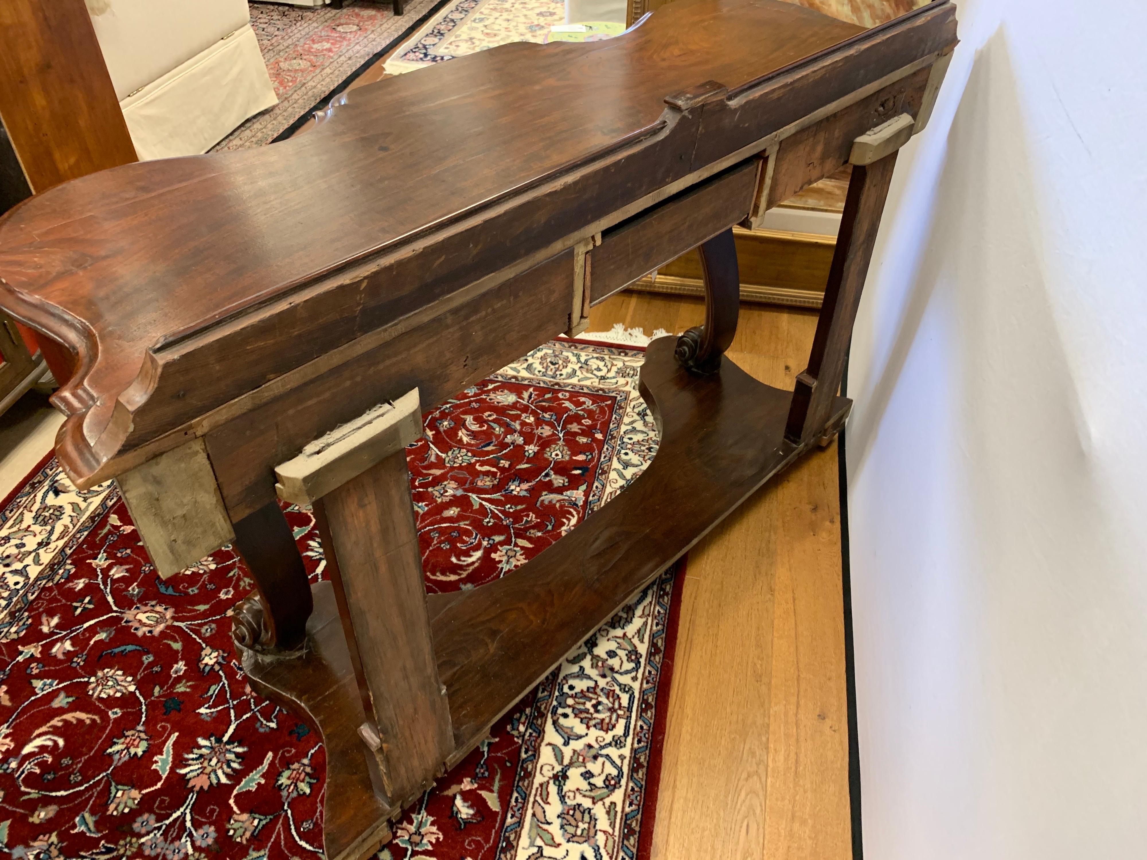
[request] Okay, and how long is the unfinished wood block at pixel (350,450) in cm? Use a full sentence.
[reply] The object referred to as the unfinished wood block at pixel (350,450) is roughly 21 centimetres long.
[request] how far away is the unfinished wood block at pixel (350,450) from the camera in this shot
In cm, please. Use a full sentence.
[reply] The camera sees the unfinished wood block at pixel (350,450) at a depth of 143 centimetres.
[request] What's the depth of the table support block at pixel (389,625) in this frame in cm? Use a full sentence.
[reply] The range from the camera to the table support block at pixel (389,625) is 167 centimetres.
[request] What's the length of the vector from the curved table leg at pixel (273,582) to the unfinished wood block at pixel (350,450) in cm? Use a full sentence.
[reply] In the real scene, the curved table leg at pixel (273,582) and the unfinished wood block at pixel (350,450) are separated by 62 centimetres, point to point.
